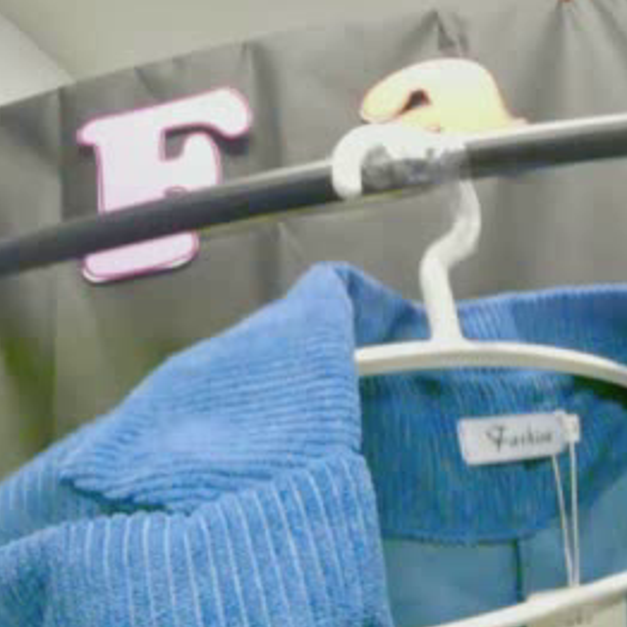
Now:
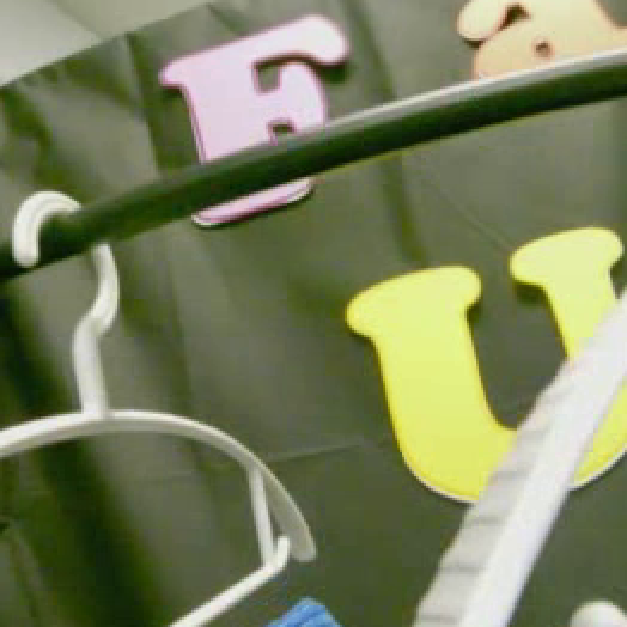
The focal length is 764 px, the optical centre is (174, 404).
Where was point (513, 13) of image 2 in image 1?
[415, 97]
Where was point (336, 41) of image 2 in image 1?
[242, 115]
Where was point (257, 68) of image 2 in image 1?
[165, 135]
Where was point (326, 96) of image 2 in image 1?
[222, 168]
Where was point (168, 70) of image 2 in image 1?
[87, 129]
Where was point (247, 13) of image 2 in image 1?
[170, 79]
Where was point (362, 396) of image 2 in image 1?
hidden
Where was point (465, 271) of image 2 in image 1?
hidden
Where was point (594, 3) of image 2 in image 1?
[496, 92]
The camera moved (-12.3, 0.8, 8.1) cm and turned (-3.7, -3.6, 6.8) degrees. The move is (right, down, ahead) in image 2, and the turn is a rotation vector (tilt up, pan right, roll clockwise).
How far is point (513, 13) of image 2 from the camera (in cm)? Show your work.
Same point in image 1: (415, 97)
Lens distortion: too large to triangulate
Depth by eye ~ 85.1 cm
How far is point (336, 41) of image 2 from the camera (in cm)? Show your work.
Same point in image 1: (242, 115)
Lens distortion: too large to triangulate
Depth by eye ~ 95.0 cm
